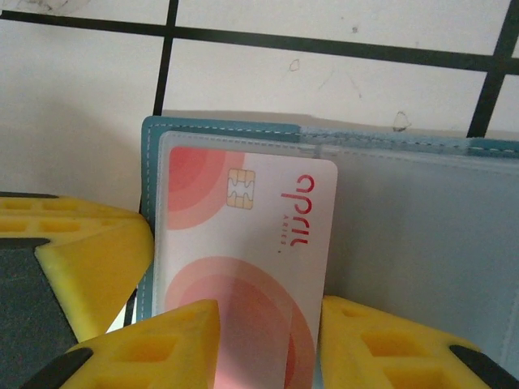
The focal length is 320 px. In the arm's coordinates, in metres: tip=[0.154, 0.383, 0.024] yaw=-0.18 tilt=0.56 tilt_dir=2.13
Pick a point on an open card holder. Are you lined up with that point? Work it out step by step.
Open card holder: at (405, 210)
Going straight down, the gripper lands at: (266, 316)
Error right in the picture ≈ 0.037 m
Error up in the picture ≈ 0.031 m
Picture right, in the arm's axes = (cos(yaw), sin(yaw)) = (cos(-0.18), sin(-0.18)) = (0.984, -0.179)
Picture up, in the arm's axes = (-sin(yaw), cos(yaw)) = (0.179, 0.984)
Move = error right × picture right + error up × picture up = 0.037 × (0.984, -0.179) + 0.031 × (0.179, 0.984) = (0.042, 0.024) m
Target = tip + move = (0.154, 0.383) + (0.042, 0.024) = (0.196, 0.407) m
Distance to move = √(0.042² + 0.024²) = 0.048 m
Lined up (within 0.02 m)? 0.048 ≥ 0.02, so no
